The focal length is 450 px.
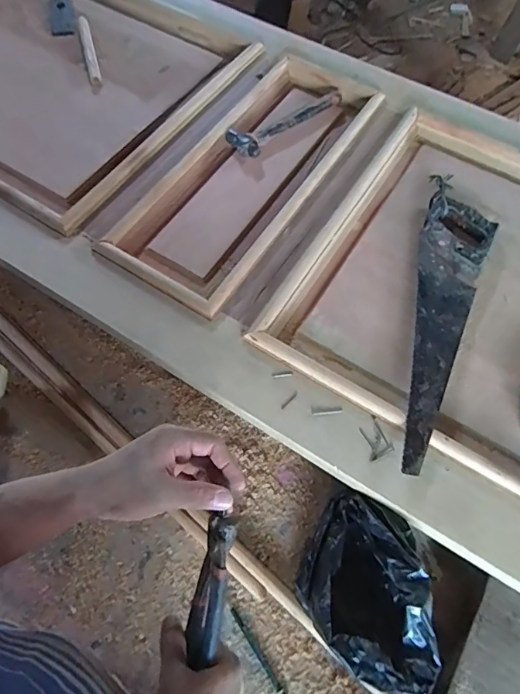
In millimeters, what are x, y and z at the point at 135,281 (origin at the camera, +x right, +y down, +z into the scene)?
(-188, -99, 678)

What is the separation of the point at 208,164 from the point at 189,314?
0.322 meters

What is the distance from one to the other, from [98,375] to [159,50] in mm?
726

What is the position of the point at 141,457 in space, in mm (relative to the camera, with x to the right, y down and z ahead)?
(-107, 100, 404)

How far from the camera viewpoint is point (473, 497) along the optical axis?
0.548 meters

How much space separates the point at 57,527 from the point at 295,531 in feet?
1.078

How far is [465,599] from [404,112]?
823 millimetres

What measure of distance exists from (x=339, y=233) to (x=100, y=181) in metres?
0.403

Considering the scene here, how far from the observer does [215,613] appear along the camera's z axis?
41.2cm

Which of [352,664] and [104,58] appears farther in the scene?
[104,58]

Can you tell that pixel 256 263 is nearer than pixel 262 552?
No

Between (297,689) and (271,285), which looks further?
(271,285)

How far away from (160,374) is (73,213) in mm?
294

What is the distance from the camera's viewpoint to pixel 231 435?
663mm

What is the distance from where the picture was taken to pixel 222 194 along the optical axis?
766mm

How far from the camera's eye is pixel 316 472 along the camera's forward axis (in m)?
0.645

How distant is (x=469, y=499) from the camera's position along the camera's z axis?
0.546m

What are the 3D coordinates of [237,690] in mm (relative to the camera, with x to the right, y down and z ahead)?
(-21, 320, 417)

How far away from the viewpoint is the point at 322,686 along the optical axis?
53.3 cm

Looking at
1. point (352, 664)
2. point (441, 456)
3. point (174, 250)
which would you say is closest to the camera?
point (352, 664)

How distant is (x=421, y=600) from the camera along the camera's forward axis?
0.491 metres

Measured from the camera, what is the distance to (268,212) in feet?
2.445

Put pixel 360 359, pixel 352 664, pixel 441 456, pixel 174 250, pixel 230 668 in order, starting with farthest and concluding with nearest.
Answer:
pixel 174 250, pixel 360 359, pixel 441 456, pixel 352 664, pixel 230 668
